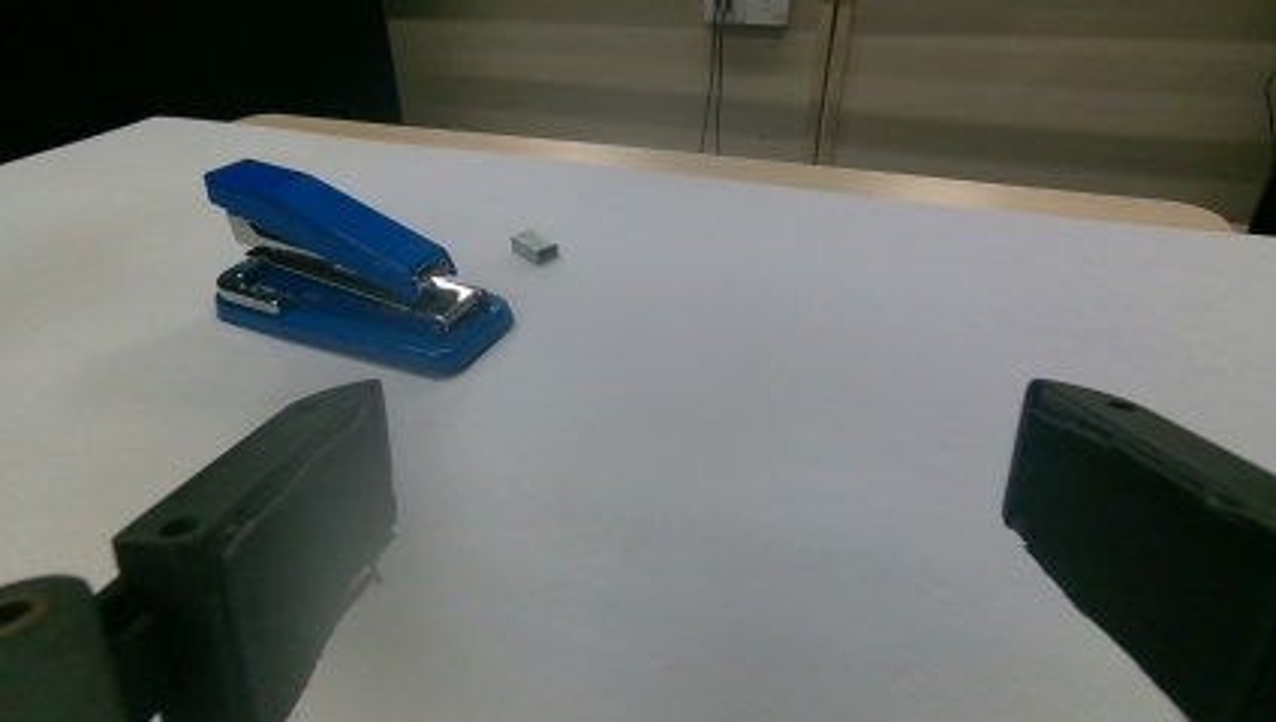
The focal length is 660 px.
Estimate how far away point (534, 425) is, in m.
0.227
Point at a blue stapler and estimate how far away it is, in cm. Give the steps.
Position in the image: (344, 287)
Opposite edges: (331, 350), (369, 208)
Span in pixels = sqrt((369 - 331)^2 + (350 - 208)^2) = 147 px
Actual span ≈ 5.9 cm
Depth = focal length * actual span / span in pixels = 660 * 5.9 / 147 = 26.5 cm
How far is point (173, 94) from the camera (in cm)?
89.6
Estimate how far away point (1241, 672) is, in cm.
6.2
